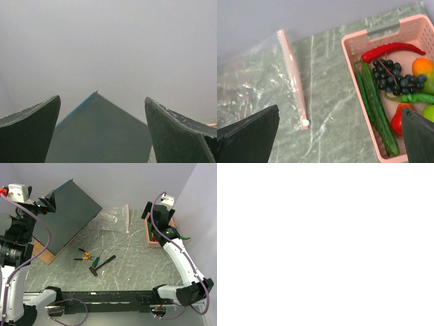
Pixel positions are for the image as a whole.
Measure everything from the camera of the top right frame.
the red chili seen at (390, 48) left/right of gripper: Right
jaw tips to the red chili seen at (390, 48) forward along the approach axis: 12.8 inches
